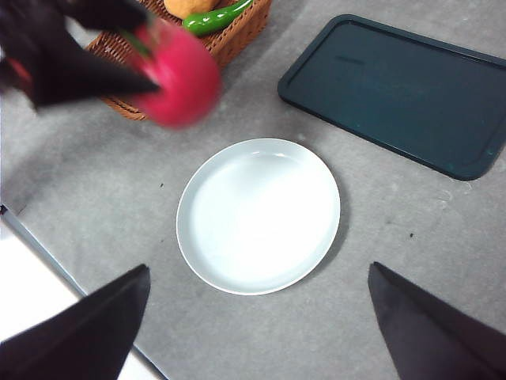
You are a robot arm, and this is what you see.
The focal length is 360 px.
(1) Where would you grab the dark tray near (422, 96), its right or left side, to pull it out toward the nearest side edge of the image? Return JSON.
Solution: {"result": "right"}
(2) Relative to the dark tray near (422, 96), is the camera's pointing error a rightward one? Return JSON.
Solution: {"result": "no"}
